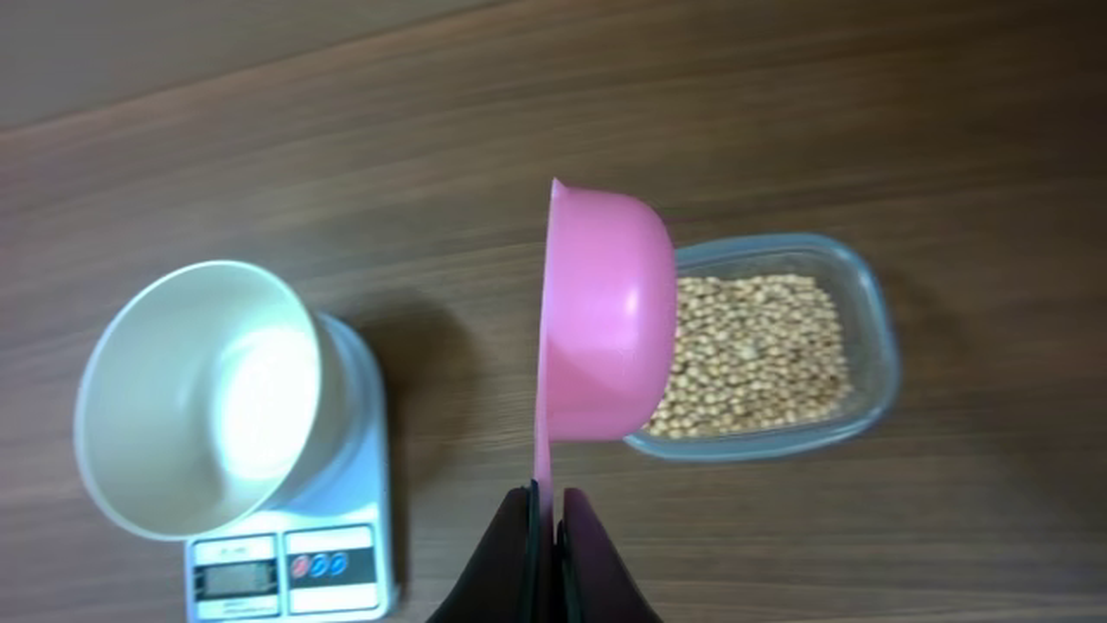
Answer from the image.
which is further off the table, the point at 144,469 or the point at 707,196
The point at 144,469.

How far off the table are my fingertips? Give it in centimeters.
Around 29.3 cm.

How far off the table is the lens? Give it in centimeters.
Around 39.1 cm.

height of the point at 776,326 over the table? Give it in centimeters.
Around 3.6 cm.

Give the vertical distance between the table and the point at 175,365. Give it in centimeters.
Around 6.2 cm.

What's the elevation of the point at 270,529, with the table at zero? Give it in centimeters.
Around 2.2 cm.

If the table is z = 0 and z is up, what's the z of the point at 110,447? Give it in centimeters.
Around 8.9 cm.

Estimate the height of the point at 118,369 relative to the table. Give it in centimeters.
Around 9.1 cm.

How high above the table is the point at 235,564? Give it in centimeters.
Around 2.0 cm.

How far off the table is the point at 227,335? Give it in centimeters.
Around 5.2 cm.

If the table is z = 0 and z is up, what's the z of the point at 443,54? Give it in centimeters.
Around 0.0 cm.

